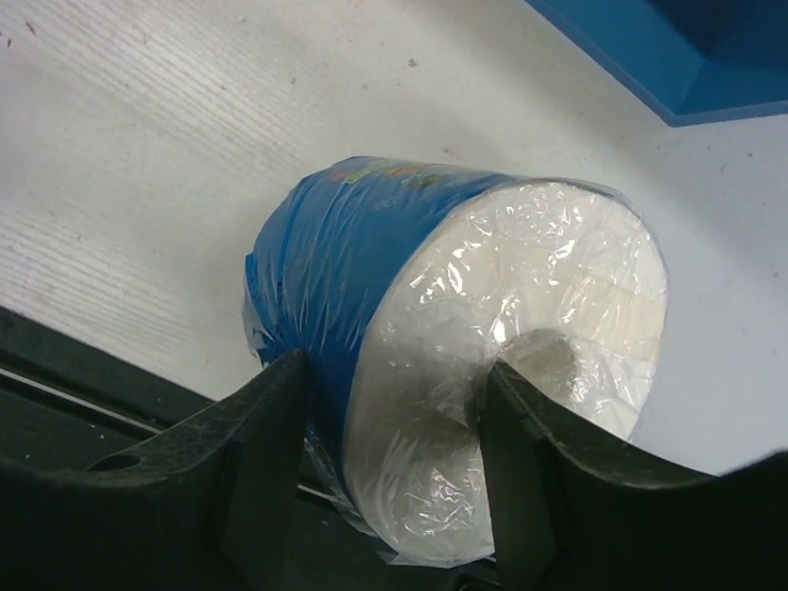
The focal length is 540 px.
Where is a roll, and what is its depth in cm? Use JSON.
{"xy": [430, 267], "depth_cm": 11.9}
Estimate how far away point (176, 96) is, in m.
0.266
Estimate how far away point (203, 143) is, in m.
0.275
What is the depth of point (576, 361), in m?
0.145
